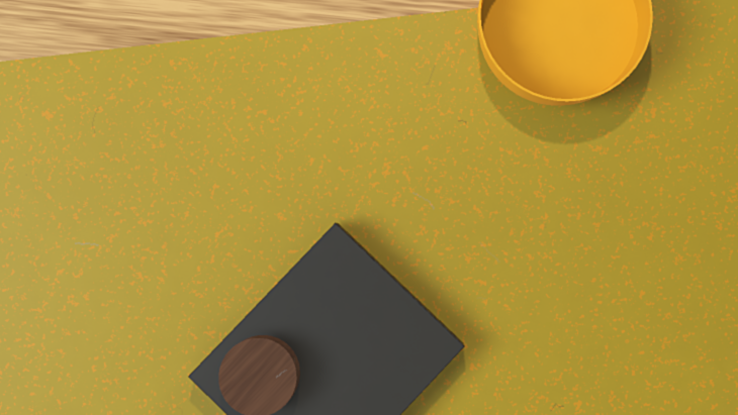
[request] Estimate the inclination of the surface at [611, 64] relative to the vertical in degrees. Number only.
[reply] 90
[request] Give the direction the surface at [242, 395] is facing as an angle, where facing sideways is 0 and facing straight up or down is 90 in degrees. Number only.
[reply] 90
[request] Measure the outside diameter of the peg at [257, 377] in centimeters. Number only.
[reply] 3
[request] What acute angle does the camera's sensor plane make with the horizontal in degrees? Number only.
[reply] 4
